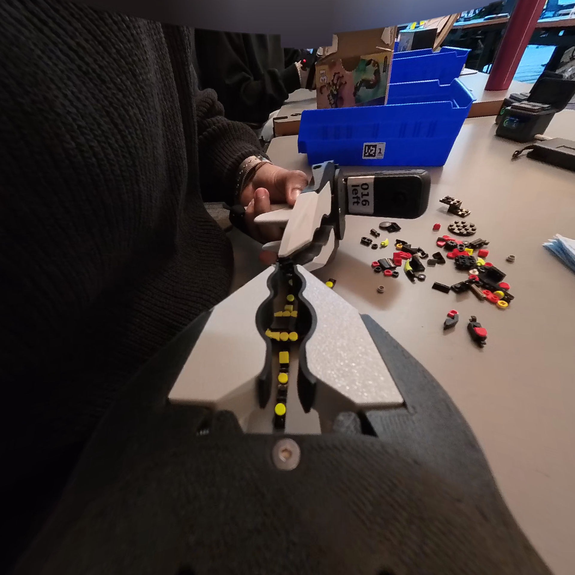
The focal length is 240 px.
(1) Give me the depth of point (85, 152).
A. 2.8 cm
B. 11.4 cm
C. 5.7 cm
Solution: B
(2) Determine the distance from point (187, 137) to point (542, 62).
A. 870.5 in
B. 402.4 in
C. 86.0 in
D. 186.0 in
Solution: D
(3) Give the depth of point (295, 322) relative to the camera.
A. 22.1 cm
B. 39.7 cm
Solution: A
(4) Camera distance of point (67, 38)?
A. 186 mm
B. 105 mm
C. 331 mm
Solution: B
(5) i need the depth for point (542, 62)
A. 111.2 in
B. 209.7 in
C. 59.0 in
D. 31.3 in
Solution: A
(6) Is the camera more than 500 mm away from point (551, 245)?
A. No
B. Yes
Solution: A
